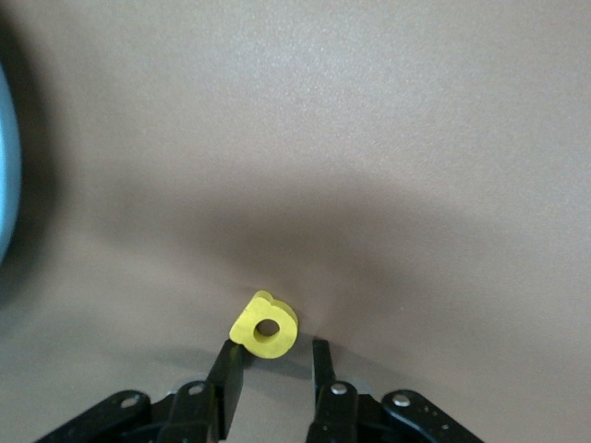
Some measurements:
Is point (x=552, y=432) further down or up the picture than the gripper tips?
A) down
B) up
A)
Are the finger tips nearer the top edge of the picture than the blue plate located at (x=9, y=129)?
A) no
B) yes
A)
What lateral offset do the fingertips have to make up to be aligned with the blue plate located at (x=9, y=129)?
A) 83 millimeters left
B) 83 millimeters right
A)
